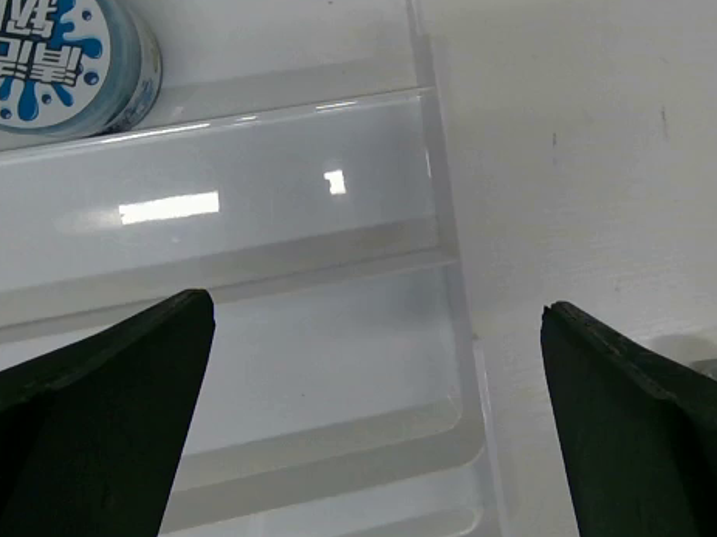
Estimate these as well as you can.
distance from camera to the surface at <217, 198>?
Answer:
29.6 centimetres
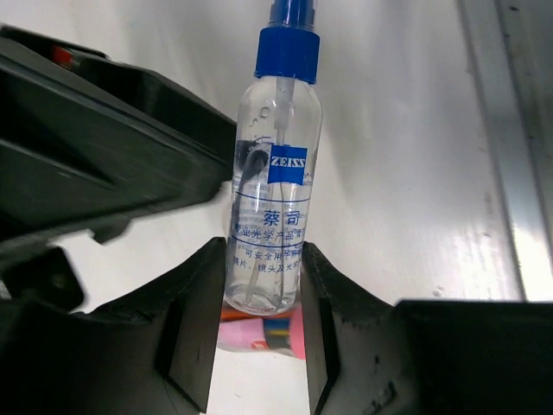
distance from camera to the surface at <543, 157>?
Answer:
17.5 centimetres
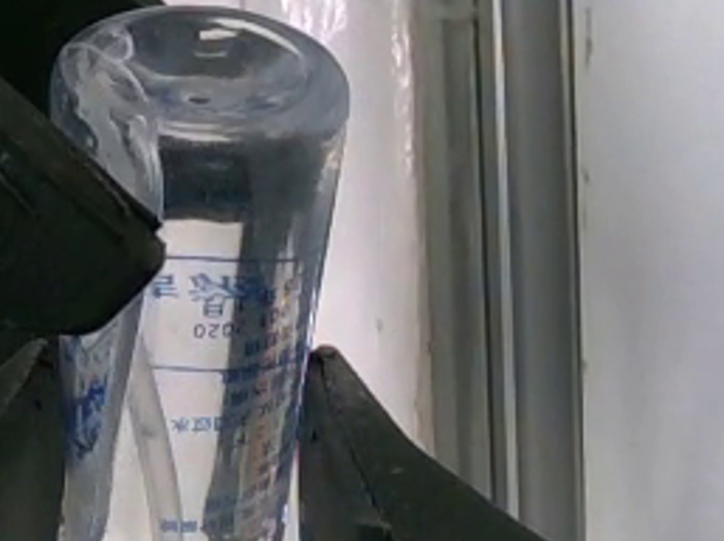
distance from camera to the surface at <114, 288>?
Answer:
10.0 centimetres
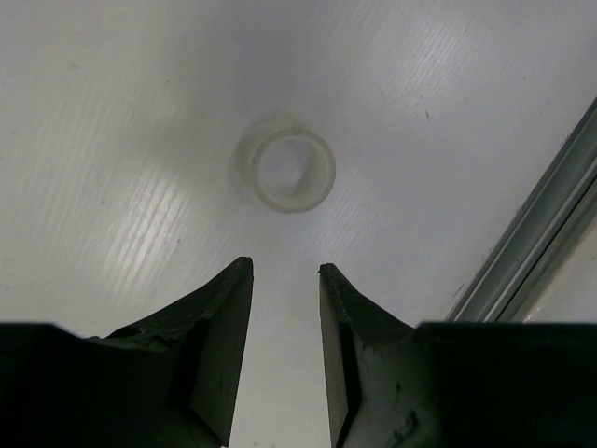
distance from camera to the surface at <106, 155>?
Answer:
20.3 centimetres
